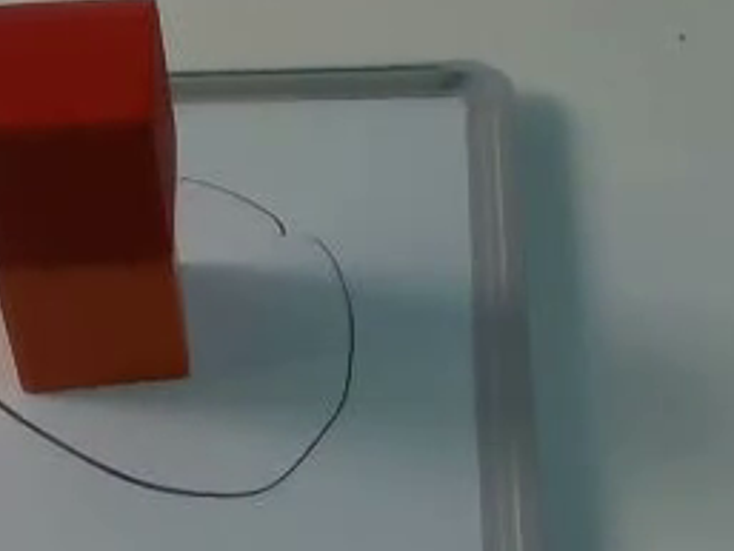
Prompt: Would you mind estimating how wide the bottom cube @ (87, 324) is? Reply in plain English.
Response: Something like 4.9 centimeters.

